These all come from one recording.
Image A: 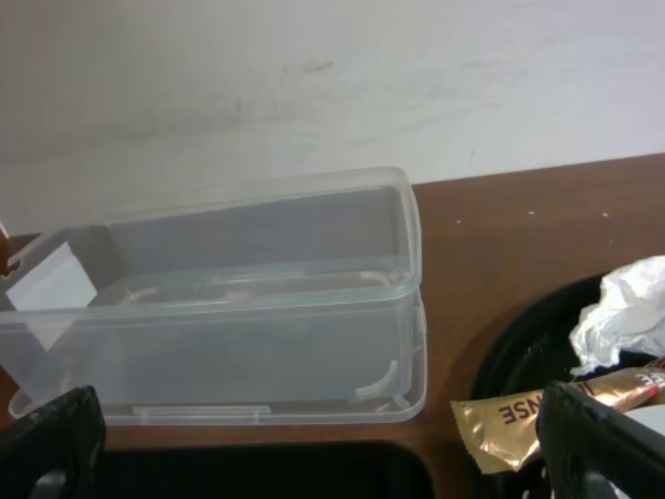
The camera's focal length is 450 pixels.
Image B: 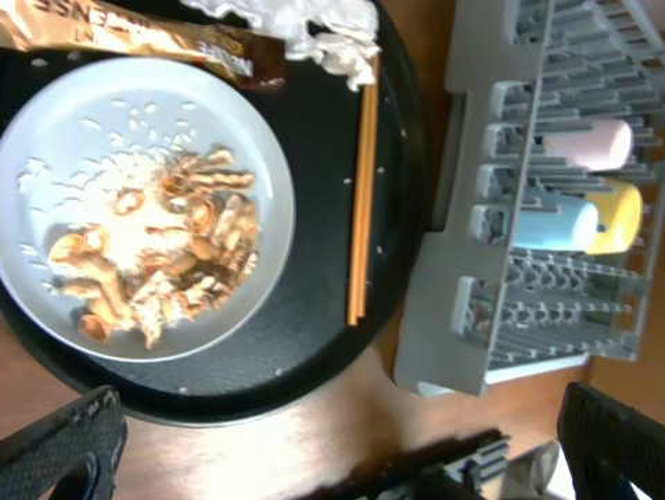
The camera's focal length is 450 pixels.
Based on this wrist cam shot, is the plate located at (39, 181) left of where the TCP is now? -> yes
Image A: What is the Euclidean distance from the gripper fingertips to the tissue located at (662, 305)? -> 32.0 centimeters
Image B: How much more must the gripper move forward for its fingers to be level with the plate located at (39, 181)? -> 16.4 centimeters
